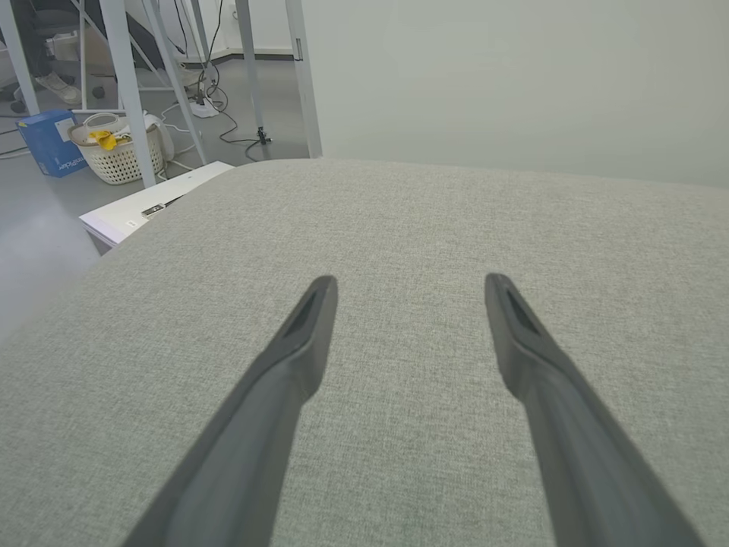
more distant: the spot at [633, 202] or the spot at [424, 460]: the spot at [633, 202]
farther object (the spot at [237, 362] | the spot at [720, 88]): the spot at [720, 88]
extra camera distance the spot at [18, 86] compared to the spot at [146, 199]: 1.19 meters
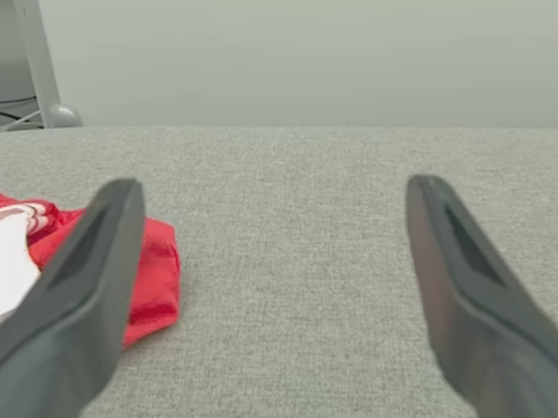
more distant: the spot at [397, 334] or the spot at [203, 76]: the spot at [203, 76]
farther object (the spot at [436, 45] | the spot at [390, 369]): the spot at [436, 45]
